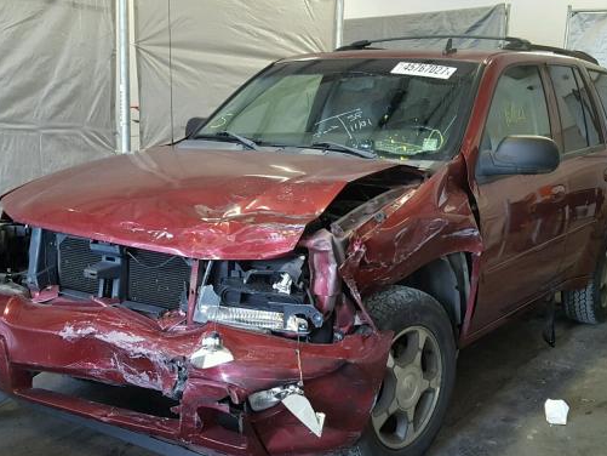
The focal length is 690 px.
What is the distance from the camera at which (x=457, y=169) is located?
2.87 m

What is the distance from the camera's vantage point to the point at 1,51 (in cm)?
514

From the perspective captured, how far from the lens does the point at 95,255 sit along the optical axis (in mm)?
2536

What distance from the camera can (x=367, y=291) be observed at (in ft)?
7.73

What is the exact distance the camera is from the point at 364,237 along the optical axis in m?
2.29

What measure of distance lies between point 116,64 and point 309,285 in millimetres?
4198

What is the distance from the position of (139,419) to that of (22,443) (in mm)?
909

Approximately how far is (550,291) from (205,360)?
247 cm

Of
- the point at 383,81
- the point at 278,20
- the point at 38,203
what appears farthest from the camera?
the point at 278,20

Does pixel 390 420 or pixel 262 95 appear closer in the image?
pixel 390 420

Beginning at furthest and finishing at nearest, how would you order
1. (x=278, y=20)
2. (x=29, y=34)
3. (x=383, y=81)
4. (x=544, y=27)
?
(x=544, y=27) > (x=278, y=20) > (x=29, y=34) > (x=383, y=81)

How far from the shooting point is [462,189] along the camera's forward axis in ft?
9.43

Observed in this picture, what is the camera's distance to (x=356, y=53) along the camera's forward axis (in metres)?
3.70

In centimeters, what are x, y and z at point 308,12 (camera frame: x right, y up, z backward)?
(5, 236, -761)

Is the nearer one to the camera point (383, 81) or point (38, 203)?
point (38, 203)

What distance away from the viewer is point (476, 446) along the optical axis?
2.98 metres

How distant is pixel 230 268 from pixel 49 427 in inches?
52.4

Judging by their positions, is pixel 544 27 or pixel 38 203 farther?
pixel 544 27

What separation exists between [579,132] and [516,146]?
1195 millimetres

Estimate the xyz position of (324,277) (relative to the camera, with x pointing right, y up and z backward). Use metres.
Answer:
(0.06, -0.15, -2.13)

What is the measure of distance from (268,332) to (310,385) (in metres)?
0.21

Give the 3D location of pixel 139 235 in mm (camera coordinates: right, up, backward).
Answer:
(-531, -26, -2226)

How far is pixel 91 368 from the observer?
2242mm
